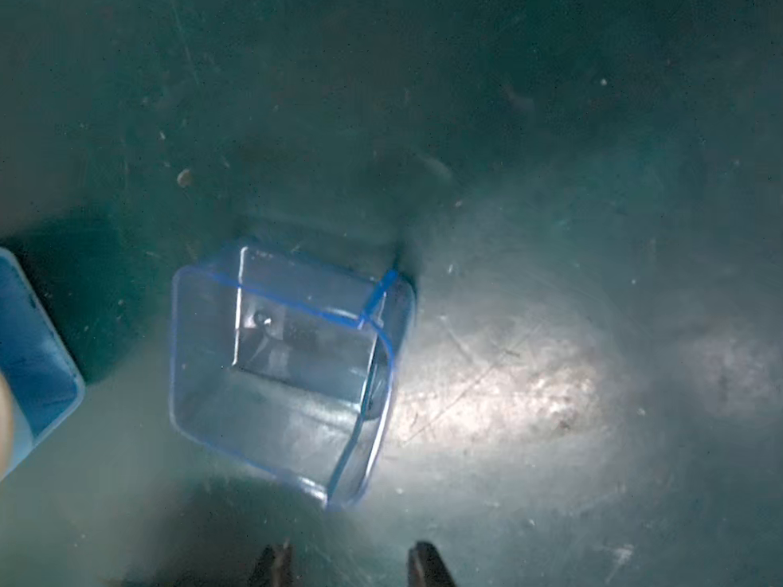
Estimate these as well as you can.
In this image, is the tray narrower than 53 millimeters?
No.
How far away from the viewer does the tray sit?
172 millimeters.
